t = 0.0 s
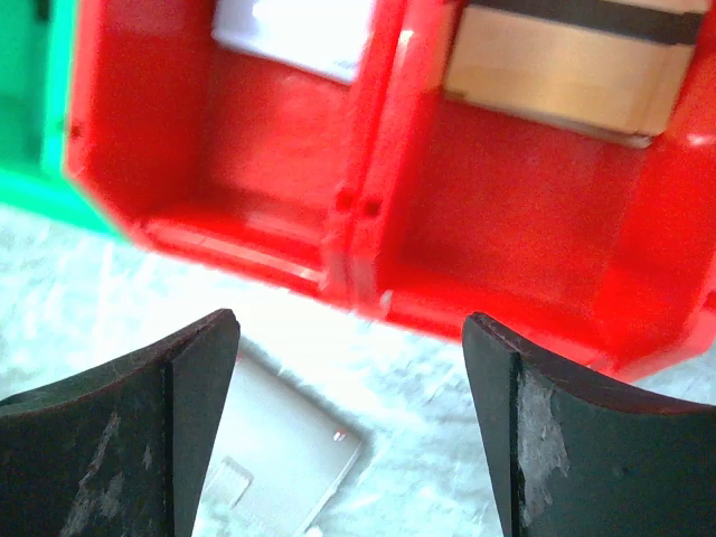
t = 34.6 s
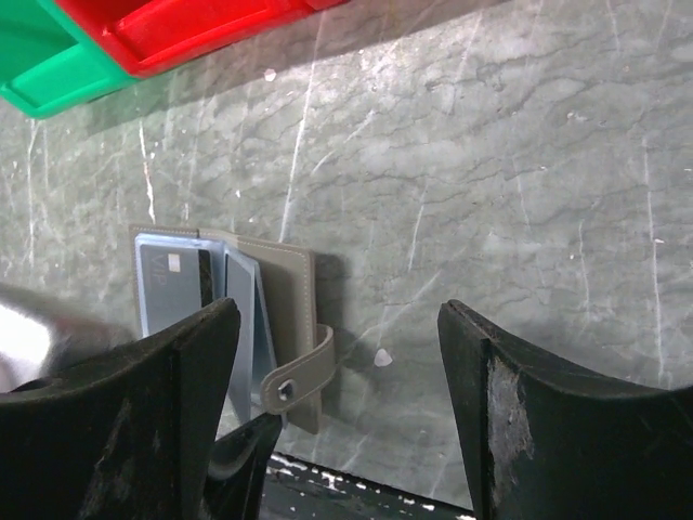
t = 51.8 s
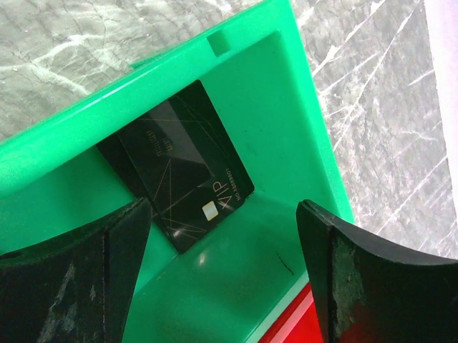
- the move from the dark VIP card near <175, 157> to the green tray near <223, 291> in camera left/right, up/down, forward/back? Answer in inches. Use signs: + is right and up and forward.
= [+1.1, -2.9, -0.3]
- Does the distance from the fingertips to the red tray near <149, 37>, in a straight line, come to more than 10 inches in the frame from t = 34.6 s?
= No
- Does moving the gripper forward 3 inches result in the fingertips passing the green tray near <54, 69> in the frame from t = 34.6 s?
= No
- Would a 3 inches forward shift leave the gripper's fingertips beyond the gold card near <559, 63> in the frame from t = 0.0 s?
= No
